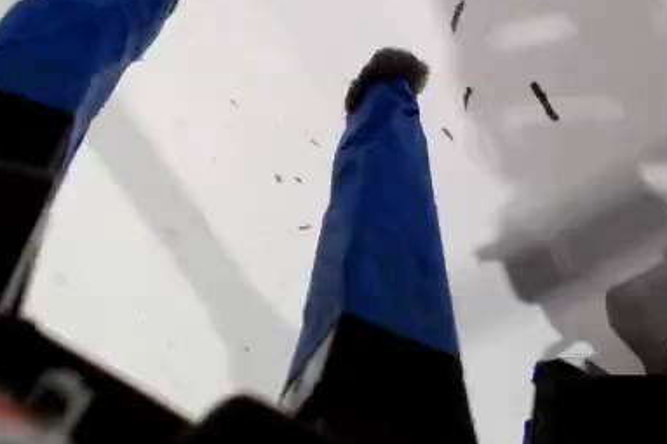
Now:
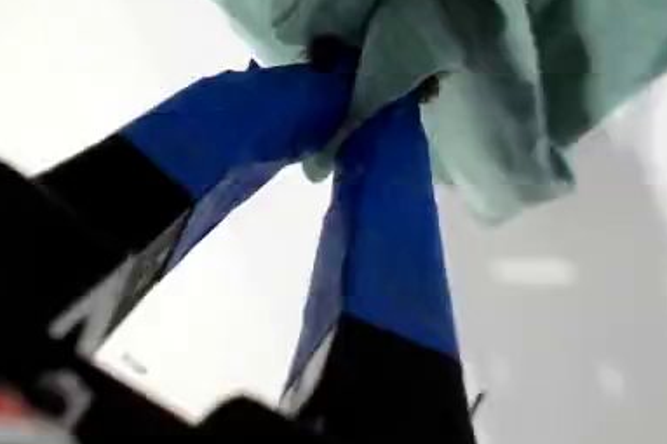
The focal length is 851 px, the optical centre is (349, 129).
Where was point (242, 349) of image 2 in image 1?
[260, 0]
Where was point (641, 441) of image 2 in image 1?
out of view
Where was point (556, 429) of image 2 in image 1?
[605, 22]
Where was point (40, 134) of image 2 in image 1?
out of view
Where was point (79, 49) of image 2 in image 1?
out of view
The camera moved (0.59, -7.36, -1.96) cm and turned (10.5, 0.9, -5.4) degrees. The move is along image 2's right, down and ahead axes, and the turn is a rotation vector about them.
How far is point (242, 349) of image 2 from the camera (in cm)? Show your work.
In image 1: (260, 0)
Lens distortion: small
Without the rotation = (260, 0) rotated by (-10.5, -0.9, 5.4) degrees = (253, 148)
Shift in y = 148 - 349 = -201 px
Pixels from centre = 148 - 129 = 19 px
Depth = (focal length * move down - pixels from centre * move ahead) / shift = (851 * (-7.36) - 19 * (-1.96)) / (-201) = (-6263.36 - (-37.24)) / (-201) = -6226.12 / (-201) = 31.0 cm
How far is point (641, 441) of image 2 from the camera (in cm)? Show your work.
In image 1: out of view, so can't triangulate
Depth: about 26.3 cm
